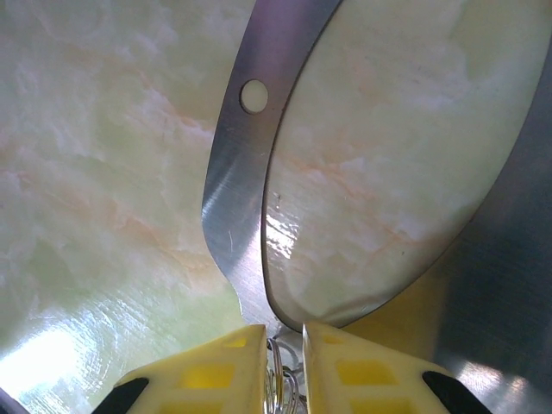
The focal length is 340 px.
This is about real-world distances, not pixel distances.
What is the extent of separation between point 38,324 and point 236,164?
14.0cm

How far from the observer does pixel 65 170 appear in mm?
129

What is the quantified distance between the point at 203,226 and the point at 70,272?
0.08 metres

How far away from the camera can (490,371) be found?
8.4cm

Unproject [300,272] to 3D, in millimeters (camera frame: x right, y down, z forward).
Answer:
(6, 19, 99)

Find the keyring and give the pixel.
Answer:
(278,376)

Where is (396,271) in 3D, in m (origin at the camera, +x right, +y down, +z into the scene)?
(0.031, 0.017, 0.088)

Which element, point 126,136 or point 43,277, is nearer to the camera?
point 126,136

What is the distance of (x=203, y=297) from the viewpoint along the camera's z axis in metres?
0.12

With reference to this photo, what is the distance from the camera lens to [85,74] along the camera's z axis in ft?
0.37

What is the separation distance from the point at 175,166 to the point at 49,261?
0.09m

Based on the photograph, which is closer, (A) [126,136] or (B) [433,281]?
(B) [433,281]

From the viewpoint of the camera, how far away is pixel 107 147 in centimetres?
11.8

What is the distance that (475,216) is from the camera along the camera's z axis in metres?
0.08

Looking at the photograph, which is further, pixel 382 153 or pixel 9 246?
pixel 9 246

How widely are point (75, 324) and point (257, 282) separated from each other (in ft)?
0.33

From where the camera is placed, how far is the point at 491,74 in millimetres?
70

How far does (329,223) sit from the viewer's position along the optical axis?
0.09 metres
